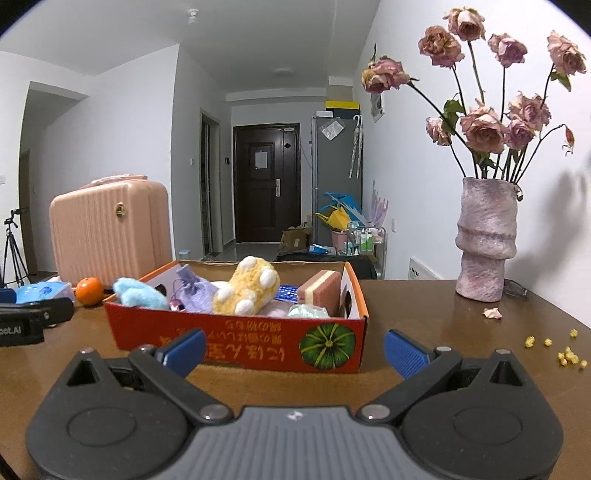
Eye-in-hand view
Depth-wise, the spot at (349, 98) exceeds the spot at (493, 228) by two hundred seventy-seven centimetres.
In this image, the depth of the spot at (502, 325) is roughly thirty-six centimetres.
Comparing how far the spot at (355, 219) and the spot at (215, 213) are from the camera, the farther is the spot at (215, 213).
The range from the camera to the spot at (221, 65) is two hundred eighty-six centimetres.
